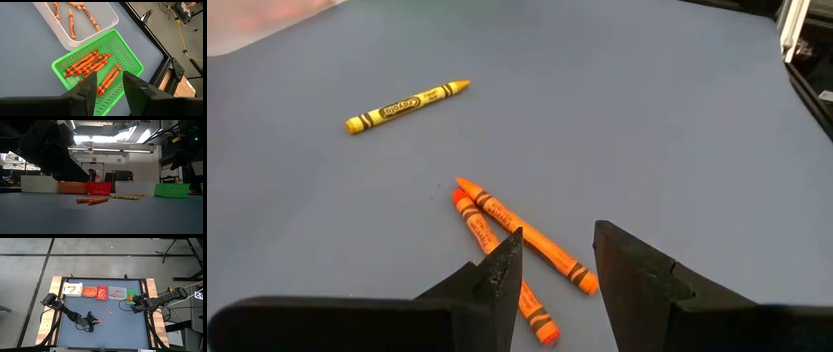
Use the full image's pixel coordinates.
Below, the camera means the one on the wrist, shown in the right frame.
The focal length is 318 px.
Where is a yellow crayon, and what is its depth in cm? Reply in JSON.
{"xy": [407, 106], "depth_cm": 20.7}
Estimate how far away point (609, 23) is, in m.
0.362
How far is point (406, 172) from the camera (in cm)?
17.9
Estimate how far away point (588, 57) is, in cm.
29.9
